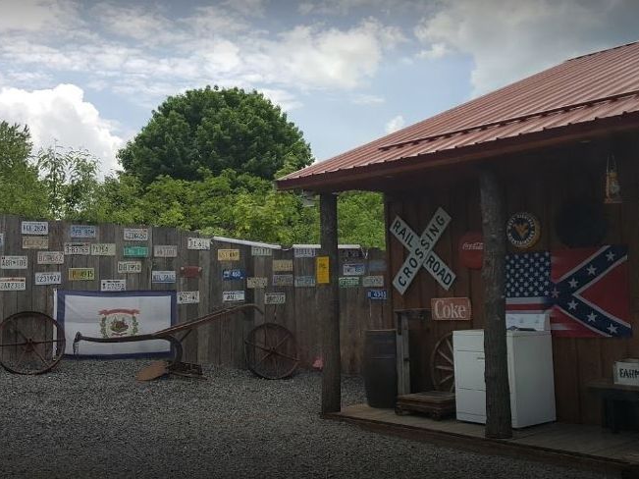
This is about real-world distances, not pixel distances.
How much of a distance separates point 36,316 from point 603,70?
26.4ft

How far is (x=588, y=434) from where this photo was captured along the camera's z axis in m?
6.34

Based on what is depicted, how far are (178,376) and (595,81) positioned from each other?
21.8 feet

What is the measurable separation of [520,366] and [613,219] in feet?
5.43

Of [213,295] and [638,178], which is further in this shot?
[213,295]

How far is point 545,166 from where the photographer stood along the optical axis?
6980 mm

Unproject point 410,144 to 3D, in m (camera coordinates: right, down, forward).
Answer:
(0.97, -1.01, 7.48)

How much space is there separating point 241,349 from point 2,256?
3843mm

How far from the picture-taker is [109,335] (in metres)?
10.5

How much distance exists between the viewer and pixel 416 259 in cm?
853

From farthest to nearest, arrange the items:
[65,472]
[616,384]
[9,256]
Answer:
[9,256]
[616,384]
[65,472]

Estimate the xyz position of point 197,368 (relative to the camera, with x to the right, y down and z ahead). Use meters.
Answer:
(-1.75, 1.86, 10.15)

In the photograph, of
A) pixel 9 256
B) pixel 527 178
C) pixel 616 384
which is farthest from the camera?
pixel 9 256

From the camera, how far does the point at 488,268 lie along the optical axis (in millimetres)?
6286

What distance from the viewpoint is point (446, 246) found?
8170 millimetres

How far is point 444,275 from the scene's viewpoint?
322 inches

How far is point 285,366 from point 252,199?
8.56 meters

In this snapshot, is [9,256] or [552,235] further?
[9,256]

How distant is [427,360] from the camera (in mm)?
8366

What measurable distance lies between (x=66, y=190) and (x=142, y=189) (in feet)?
23.6

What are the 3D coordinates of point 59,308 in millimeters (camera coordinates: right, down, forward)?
(-3723, 990, 10120)

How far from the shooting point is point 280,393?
964cm
